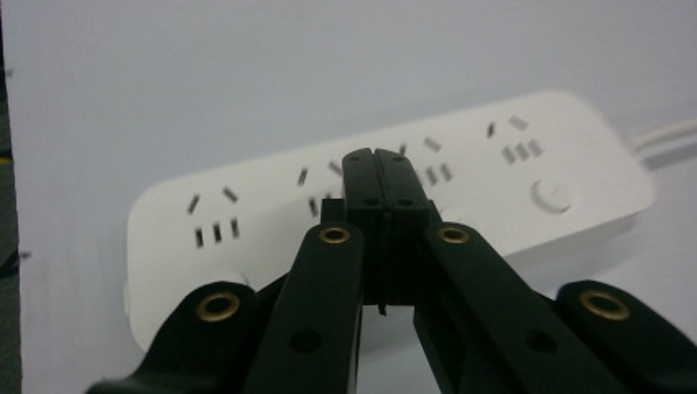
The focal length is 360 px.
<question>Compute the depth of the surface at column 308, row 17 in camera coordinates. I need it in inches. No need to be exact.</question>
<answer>10 in</answer>
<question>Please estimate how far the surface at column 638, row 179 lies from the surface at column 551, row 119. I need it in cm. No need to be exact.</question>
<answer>4 cm</answer>
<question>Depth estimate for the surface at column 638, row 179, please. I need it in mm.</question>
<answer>146 mm</answer>
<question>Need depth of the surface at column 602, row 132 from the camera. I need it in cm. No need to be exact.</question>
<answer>16 cm</answer>
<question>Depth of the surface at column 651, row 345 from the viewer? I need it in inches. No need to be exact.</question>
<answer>2 in</answer>
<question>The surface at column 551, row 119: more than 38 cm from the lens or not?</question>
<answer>no</answer>
